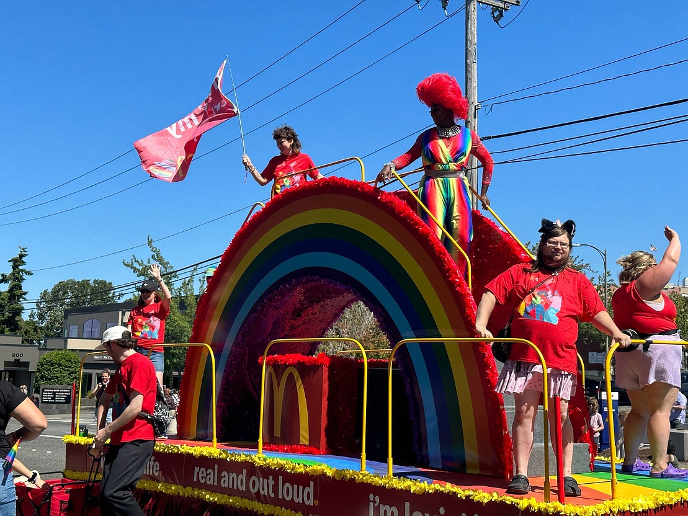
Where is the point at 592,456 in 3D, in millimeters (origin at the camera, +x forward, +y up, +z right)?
(5597, -1496, 1867)

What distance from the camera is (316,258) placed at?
22.1 feet

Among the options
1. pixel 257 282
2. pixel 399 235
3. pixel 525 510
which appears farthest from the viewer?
pixel 257 282

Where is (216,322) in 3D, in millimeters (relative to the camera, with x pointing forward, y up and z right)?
(7805, -673, -1334)

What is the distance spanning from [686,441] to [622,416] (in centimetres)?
217

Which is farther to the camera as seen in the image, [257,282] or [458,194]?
[257,282]

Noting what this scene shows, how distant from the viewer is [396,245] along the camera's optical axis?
19.0 ft

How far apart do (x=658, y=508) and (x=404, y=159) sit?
10.8 feet

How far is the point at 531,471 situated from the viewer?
16.5 ft

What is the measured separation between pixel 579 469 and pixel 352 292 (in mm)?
2296

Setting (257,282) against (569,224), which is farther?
(257,282)

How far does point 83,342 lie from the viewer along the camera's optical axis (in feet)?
170

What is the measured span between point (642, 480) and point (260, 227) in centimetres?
412

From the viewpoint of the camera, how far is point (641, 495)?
13.6 ft

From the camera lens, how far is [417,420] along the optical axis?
562 cm

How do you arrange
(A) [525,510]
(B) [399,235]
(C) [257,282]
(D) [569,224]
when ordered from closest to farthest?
(A) [525,510] < (D) [569,224] < (B) [399,235] < (C) [257,282]

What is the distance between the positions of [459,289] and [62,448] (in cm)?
1508

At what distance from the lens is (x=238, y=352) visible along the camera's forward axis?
7.41 metres

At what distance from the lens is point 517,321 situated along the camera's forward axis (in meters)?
4.41

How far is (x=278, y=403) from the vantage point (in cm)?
657

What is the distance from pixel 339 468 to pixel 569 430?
5.40 ft

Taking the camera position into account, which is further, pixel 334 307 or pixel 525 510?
pixel 334 307

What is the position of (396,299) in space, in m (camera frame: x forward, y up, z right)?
(5.85, -0.33, 0.41)
